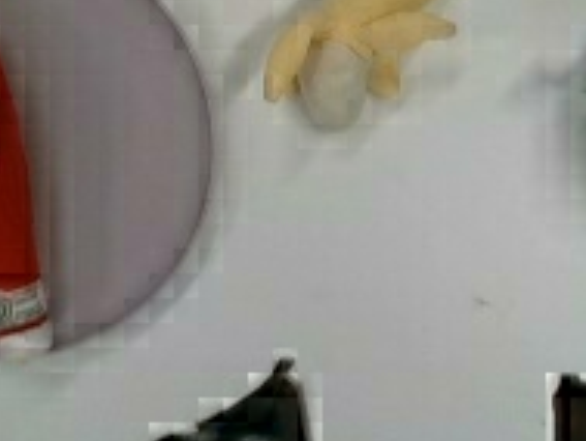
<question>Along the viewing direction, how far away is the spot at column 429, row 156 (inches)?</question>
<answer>about 23.0 inches</answer>
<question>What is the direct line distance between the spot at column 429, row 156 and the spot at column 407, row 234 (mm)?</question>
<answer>about 49 millimeters</answer>
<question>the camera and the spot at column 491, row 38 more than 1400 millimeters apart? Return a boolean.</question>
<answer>false</answer>
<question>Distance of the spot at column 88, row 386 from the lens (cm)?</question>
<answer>about 56.2 centimeters</answer>
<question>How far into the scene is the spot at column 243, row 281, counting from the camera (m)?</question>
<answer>about 0.572 meters</answer>
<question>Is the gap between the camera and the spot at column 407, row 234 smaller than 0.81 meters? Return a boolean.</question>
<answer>true</answer>
